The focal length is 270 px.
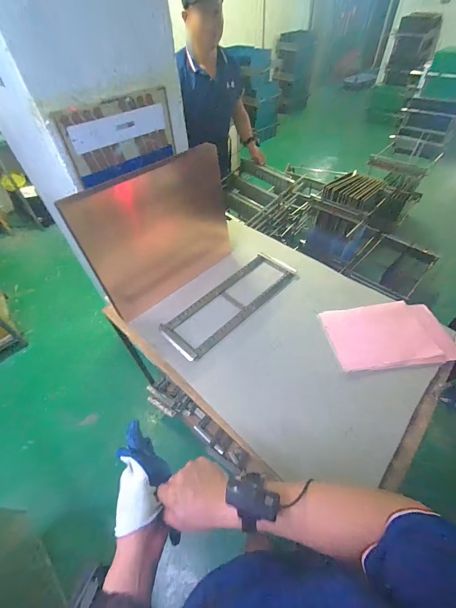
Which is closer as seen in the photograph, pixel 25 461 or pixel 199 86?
pixel 199 86

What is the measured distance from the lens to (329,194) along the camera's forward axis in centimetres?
173.8

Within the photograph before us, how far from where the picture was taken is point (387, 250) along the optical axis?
1.924 meters

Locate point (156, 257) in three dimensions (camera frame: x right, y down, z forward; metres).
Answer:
(-0.267, -0.175, 1.031)

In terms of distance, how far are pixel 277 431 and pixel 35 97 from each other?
1014 millimetres

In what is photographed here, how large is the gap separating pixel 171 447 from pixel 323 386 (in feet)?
3.389

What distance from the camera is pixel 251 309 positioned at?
3.079 feet

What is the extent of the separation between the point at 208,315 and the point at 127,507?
0.584 m

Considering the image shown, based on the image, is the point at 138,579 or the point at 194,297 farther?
the point at 194,297

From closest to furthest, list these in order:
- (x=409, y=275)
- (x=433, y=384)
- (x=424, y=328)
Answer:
(x=433, y=384)
(x=424, y=328)
(x=409, y=275)

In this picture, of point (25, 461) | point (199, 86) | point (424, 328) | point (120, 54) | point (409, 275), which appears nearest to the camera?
point (120, 54)

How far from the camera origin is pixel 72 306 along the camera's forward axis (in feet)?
5.972

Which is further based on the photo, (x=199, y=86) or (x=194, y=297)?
(x=199, y=86)

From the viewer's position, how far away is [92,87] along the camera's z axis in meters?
0.663

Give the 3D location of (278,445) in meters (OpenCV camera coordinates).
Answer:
(0.142, 0.396, 0.766)

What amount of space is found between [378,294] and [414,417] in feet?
1.399

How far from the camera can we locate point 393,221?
6.721 feet

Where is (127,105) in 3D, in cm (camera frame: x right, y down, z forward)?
(-27.2, -53.8, 74.4)

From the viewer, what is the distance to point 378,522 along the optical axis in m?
0.341

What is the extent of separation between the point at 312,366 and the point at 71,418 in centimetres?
151.2

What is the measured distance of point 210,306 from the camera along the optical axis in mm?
962

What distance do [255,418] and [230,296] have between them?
1.341 feet

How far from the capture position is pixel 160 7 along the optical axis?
0.678m
